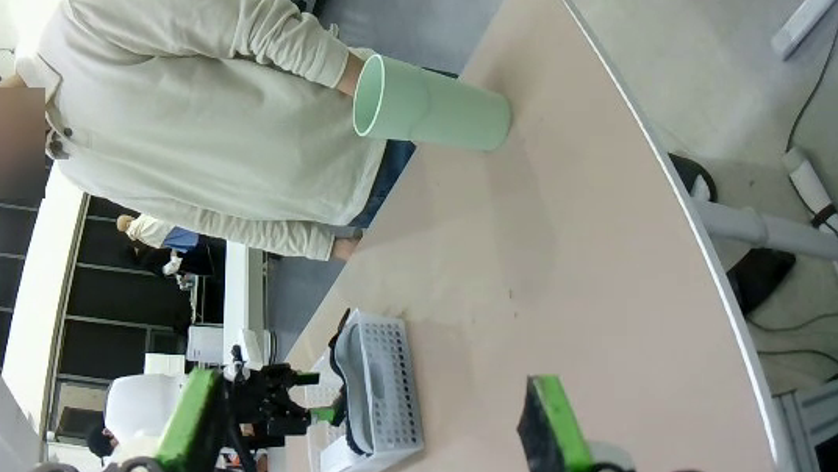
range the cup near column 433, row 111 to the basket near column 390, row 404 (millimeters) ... 377
